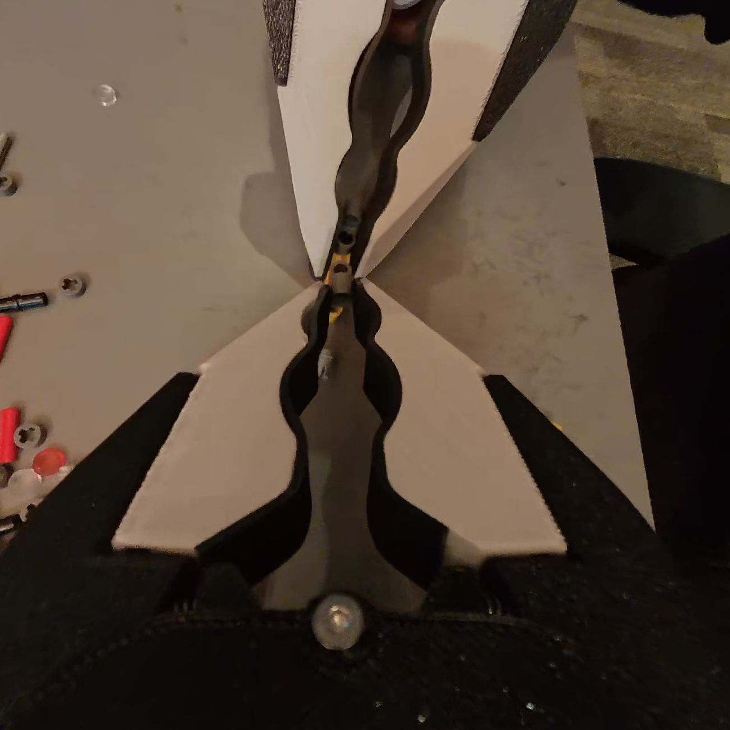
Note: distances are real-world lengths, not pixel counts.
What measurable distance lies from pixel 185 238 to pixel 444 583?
148 millimetres

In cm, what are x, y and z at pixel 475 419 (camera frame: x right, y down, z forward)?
(2.0, 1.0, 8.7)

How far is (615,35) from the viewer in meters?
1.39

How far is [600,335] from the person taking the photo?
0.20 meters

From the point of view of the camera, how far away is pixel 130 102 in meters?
0.17

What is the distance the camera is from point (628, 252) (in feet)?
1.11

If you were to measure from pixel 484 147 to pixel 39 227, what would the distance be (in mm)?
187

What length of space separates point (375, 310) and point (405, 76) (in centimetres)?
15.1

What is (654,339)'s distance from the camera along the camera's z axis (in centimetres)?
22.3

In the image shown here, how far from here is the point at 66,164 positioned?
0.16 metres

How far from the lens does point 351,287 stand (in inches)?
5.86

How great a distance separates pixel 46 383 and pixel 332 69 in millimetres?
131

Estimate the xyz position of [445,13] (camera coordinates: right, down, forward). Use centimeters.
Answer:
(2.2, -9.9, 12.1)

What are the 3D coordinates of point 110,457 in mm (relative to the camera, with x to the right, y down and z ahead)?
(-43, 15, 76)

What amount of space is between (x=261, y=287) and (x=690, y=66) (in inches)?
75.33

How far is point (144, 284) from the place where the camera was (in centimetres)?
15.6

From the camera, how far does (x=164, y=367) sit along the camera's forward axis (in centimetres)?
15.1

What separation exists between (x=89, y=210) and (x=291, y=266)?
75 mm
